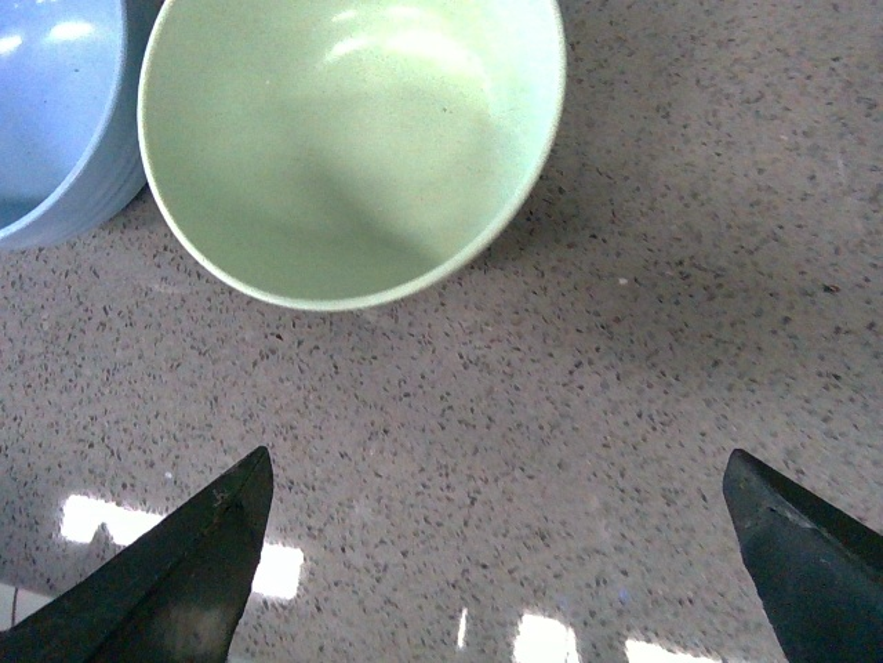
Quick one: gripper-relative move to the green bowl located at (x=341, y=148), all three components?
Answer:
Relative to the jaws and in their own frame, the green bowl located at (x=341, y=148) is 49 mm left, 25 mm up and 154 mm forward.
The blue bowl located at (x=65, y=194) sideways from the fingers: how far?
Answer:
To be in line with the blue bowl located at (x=65, y=194), the fingertips should slide 132 mm left.
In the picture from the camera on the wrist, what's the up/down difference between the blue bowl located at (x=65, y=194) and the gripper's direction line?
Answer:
Viewed through the wrist-mounted camera, the blue bowl located at (x=65, y=194) is displaced vertically from the gripper's boresight by 21 mm up.
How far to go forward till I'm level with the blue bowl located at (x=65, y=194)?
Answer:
Depth-wise, along the approach, the blue bowl located at (x=65, y=194) lies in front of the fingers by 102 mm.
